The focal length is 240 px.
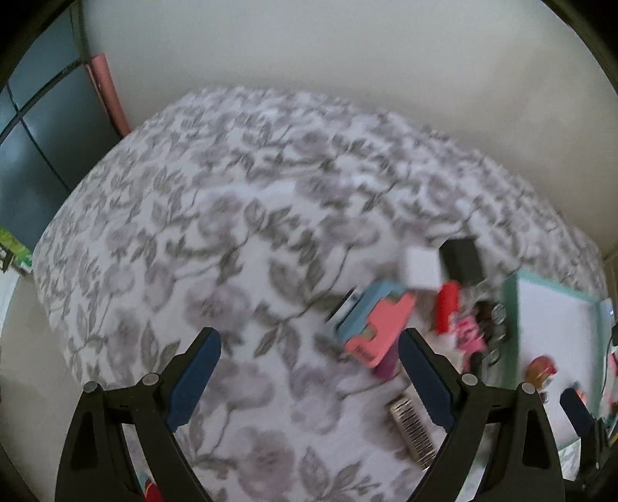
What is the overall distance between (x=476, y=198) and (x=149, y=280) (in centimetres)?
45.5

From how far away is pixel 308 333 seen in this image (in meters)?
0.206

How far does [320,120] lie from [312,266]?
0.294 meters

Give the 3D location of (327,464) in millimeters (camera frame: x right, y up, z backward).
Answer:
(17, -170, -150)

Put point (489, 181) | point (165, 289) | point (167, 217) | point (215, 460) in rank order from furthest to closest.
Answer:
point (489, 181), point (167, 217), point (165, 289), point (215, 460)

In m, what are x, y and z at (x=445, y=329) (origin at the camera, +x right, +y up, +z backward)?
(0.126, -0.059, -0.186)

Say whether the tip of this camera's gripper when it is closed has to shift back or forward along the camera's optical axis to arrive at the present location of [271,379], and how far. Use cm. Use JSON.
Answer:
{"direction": "forward", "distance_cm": 5.7}

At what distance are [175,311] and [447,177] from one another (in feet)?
1.317

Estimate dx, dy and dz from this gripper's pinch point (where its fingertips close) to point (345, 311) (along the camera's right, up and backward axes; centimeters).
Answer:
(3.0, -0.2, -5.4)

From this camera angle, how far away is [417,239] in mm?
249

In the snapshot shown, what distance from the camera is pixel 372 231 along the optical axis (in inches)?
10.03

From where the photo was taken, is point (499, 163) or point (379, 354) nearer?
point (379, 354)

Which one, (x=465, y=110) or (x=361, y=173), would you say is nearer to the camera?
(x=361, y=173)

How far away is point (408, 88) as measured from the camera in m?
0.349

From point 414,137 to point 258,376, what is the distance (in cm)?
42.8

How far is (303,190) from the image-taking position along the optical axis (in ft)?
0.917

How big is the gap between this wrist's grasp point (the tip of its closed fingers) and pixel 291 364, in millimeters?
83

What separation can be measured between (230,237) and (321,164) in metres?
0.161

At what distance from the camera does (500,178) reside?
0.305 m

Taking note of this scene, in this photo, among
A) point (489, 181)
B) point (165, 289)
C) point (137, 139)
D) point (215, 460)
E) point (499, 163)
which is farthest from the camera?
point (137, 139)

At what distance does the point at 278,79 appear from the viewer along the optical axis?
0.454 m

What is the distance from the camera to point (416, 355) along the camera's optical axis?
3.45 inches

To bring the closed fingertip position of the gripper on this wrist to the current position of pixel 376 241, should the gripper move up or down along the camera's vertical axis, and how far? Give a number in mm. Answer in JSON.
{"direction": "up", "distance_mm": 60}

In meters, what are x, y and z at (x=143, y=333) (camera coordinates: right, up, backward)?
(-0.178, -0.073, -0.204)

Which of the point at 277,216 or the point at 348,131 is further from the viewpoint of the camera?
the point at 348,131

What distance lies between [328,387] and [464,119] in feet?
1.717

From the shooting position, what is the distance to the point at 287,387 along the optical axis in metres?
0.184
